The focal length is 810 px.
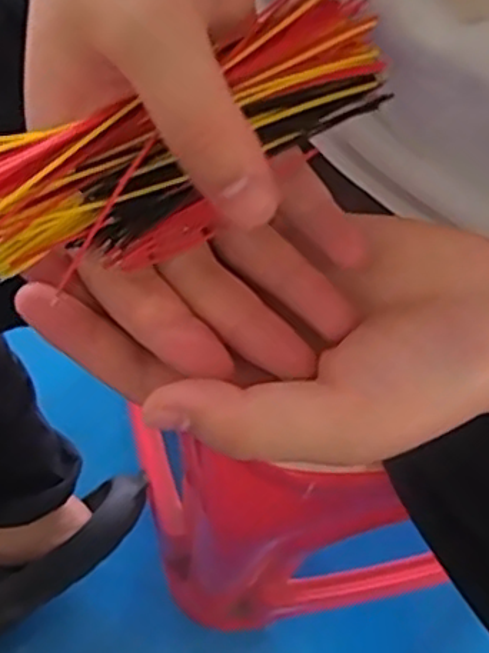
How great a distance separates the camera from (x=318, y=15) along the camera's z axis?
23.2 centimetres

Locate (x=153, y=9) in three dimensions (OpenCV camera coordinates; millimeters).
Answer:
(-20, -69, 182)

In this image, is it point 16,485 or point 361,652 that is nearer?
point 16,485

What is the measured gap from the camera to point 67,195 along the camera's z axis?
0.641 feet

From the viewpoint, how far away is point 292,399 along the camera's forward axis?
0.624 feet

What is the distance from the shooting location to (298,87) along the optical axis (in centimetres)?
22.9

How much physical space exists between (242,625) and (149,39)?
0.696 metres

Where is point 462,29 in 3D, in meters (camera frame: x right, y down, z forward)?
(0.063, -0.085, 0.239)

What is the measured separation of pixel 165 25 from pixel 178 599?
696 millimetres

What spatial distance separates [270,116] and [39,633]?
695 millimetres

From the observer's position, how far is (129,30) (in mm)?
182

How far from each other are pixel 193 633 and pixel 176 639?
18 mm

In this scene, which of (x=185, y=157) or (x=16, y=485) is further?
(x=16, y=485)

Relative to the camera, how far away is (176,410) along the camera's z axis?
19.0 centimetres

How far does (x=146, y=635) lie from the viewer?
78.4 cm

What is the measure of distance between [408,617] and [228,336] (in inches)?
25.37

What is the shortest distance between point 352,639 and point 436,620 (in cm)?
8.3

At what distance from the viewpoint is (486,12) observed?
23.4 centimetres

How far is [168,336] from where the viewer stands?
208 mm

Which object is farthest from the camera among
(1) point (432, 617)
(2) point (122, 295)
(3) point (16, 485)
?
(1) point (432, 617)

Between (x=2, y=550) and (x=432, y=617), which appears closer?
(x=2, y=550)

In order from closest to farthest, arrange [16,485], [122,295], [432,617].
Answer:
[122,295], [16,485], [432,617]

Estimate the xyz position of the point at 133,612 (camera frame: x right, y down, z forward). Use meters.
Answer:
(-0.111, 0.286, 0.791)
